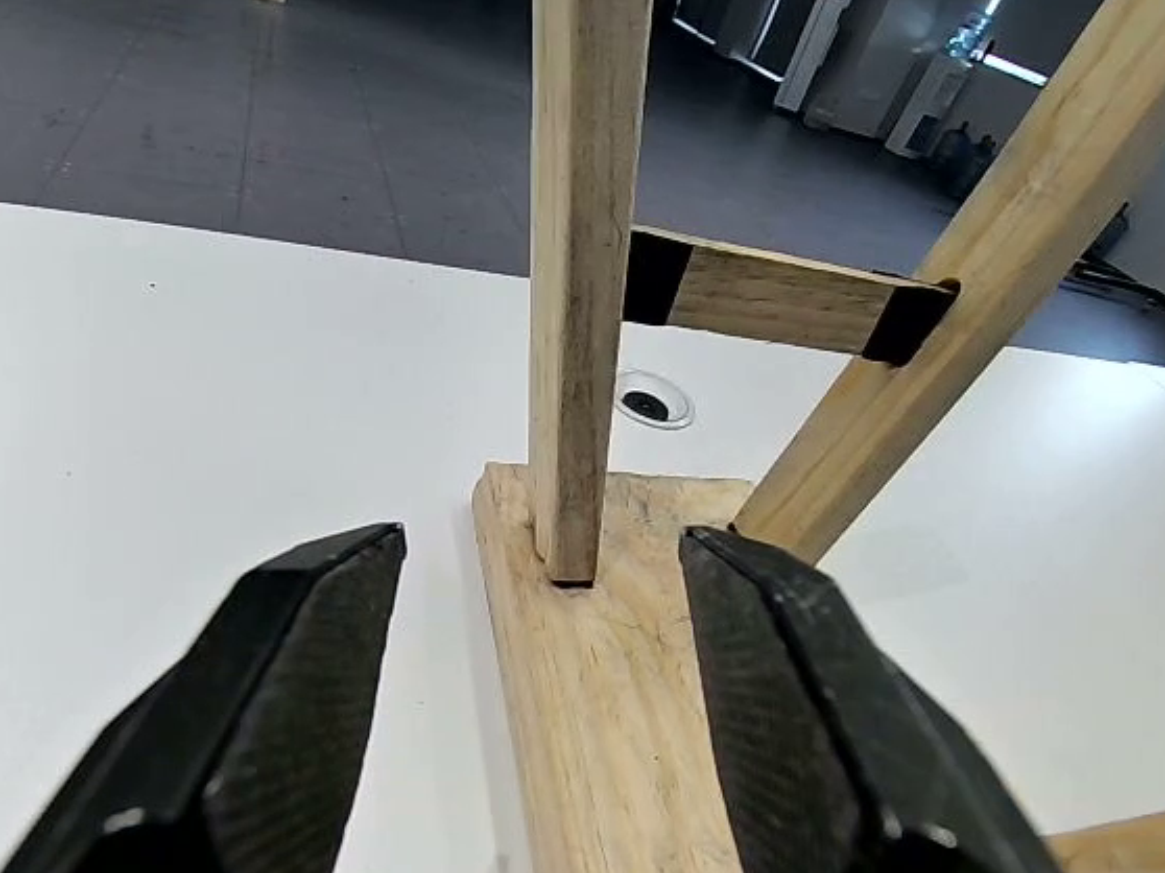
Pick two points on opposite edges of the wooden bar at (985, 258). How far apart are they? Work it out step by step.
True span ~ 3.2 cm
Edge pixels: (946, 230), (1042, 300)
Span in the image = sqrt((1042 - 946)**2 + (300 - 230)**2) = 119 px
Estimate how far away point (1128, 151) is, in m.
0.144
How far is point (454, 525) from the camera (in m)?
0.266
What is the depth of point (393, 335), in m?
0.349
